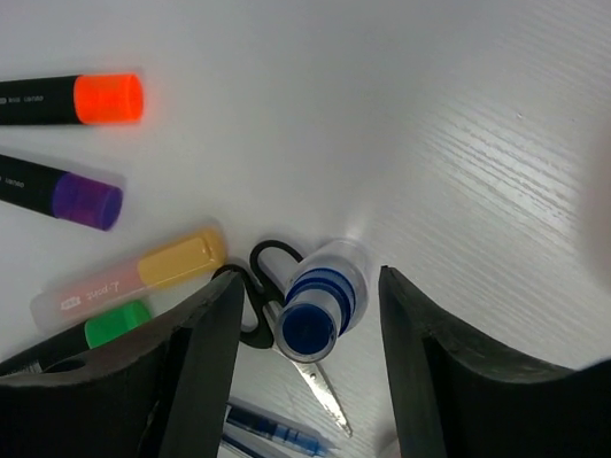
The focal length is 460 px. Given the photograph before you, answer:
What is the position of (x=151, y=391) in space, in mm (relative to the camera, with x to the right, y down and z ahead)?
(-24, 25, 72)

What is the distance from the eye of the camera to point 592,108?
0.23 m

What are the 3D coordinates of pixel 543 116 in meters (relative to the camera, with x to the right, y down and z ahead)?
(0.124, -0.059, 0.228)

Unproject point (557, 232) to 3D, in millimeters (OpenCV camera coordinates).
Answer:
(132, 2, 230)

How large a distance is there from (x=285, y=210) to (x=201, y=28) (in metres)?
0.11

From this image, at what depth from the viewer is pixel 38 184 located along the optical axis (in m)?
0.26

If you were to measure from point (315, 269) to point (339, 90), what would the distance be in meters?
0.13

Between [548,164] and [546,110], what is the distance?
0.03 m

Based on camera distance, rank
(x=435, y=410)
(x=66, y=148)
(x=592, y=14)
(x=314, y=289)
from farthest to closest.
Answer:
(x=66, y=148) → (x=592, y=14) → (x=314, y=289) → (x=435, y=410)

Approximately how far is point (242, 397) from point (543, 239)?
18.6 centimetres

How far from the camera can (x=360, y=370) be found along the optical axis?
0.25 meters

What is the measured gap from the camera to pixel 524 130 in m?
0.23

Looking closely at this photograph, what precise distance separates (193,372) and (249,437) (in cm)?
18.8

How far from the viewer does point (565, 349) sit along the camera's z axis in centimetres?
23.2

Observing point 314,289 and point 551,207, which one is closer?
point 314,289

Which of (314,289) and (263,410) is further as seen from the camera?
(263,410)

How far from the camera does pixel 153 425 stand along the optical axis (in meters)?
0.07

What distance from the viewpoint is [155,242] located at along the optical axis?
0.26 metres

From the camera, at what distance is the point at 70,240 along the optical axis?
0.27 m

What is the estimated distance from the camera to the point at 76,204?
25.4 centimetres

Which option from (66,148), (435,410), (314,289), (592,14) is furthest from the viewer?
(66,148)

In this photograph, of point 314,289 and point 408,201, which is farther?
point 408,201

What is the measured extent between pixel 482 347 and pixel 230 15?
0.760 feet
